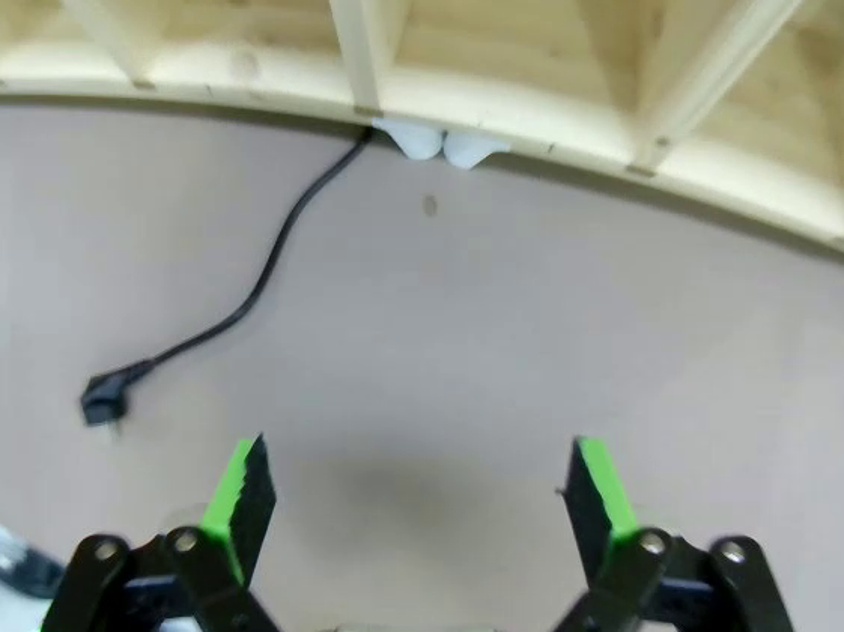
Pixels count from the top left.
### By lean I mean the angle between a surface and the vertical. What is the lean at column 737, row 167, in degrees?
88°

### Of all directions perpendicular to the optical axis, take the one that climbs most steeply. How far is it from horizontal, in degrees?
9°

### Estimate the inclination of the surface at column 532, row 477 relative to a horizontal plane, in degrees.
0°

